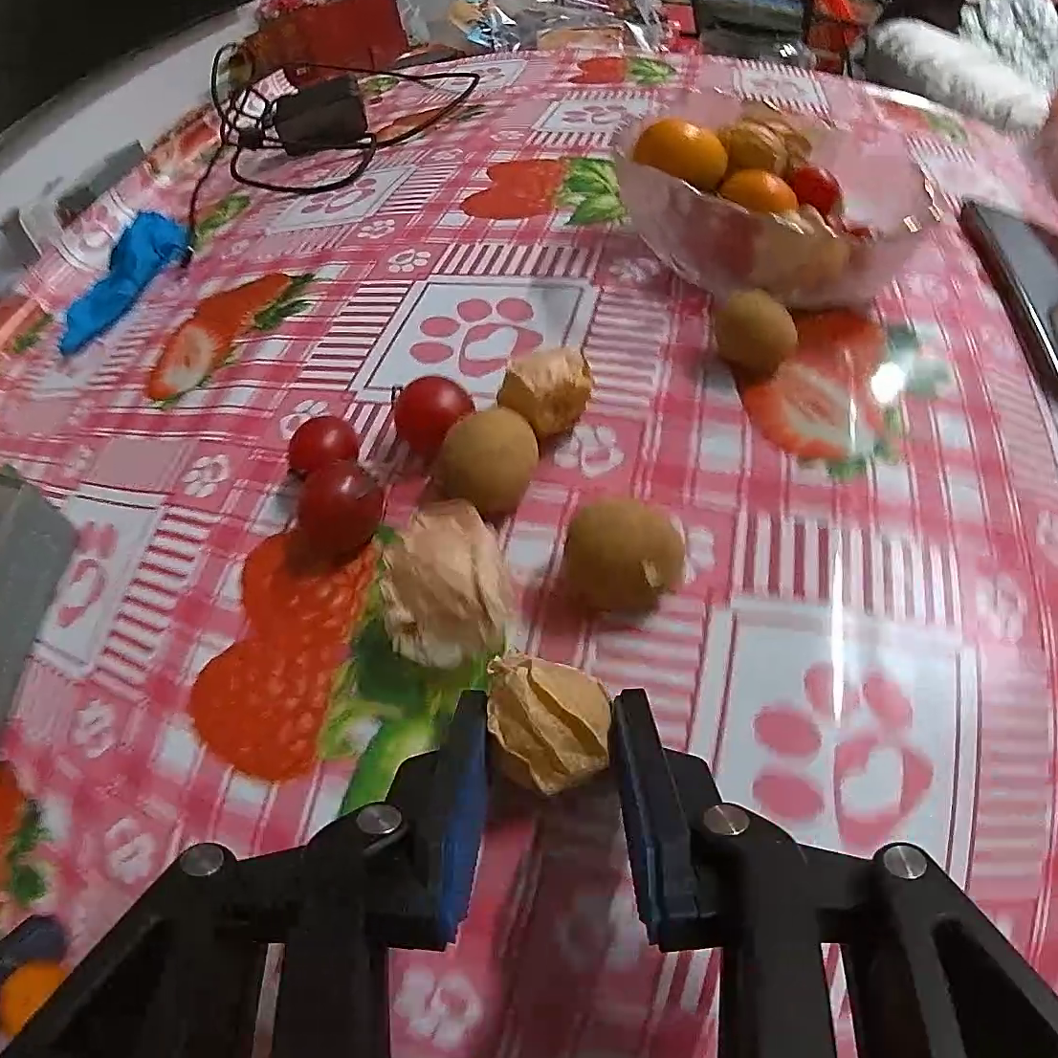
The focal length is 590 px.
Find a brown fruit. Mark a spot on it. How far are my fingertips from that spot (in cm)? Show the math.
Where the fingertips would meet: at (558, 717), depth ≈ 12.9 cm
Brown fruit: at (486, 460), depth ≈ 14.5 cm
Forward = object depth − fingertip depth = 14.5 − 12.9 = 1.6 cm
Right of the fingertips ≈ -1.8 cm
Down from the fingertips ≈ -6.0 cm
Total distance = √(forward² + right² + down²) = √(1.6² + (-1.8)² + (-6.0)²) = 6.5 cm
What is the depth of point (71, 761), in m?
0.132
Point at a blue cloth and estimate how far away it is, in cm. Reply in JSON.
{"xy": [156, 240], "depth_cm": 26.2}
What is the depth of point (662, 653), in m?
0.135
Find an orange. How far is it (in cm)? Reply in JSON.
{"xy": [672, 145], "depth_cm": 17.8}
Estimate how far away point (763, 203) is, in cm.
17.8
